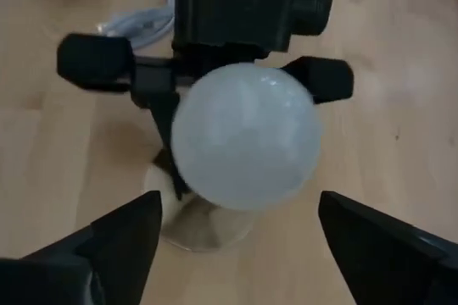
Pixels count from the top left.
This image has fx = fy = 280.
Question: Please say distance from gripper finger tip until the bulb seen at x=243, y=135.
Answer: 1.1 inches from the fingertips.

